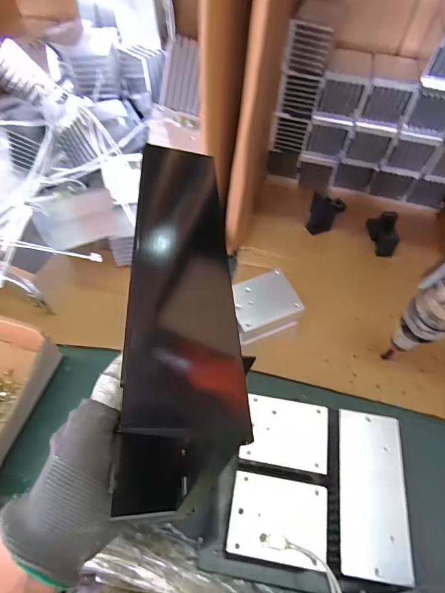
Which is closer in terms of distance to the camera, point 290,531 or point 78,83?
point 290,531

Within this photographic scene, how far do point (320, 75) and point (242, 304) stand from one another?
1.005 feet

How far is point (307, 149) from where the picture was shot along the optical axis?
543mm

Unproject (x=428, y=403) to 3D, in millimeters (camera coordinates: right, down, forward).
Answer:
(215, 112, 396)

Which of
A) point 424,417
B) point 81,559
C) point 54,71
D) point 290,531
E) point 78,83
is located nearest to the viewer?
point 81,559

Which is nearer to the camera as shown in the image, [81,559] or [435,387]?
[81,559]

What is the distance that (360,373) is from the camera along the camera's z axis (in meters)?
0.411

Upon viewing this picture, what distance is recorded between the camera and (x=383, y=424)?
1.075ft

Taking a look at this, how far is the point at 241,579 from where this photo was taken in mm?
311

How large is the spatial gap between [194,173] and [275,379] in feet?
0.781

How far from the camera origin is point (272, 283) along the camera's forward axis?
1.324 ft

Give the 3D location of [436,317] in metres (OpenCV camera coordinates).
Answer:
(0.177, 0.017, 0.315)

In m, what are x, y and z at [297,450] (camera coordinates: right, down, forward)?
(0.062, 0.128, 0.315)

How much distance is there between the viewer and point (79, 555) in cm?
22.0

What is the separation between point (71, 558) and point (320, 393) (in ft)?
0.897

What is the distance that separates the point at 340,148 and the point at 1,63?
0.430 m

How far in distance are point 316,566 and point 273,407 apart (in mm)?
117

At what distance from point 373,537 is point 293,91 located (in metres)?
0.487

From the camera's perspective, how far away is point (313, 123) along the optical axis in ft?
1.685

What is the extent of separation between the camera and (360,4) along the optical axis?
0.485m

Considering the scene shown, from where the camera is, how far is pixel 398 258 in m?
0.515

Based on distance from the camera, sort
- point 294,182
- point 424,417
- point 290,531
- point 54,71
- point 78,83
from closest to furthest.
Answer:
1. point 290,531
2. point 424,417
3. point 78,83
4. point 54,71
5. point 294,182
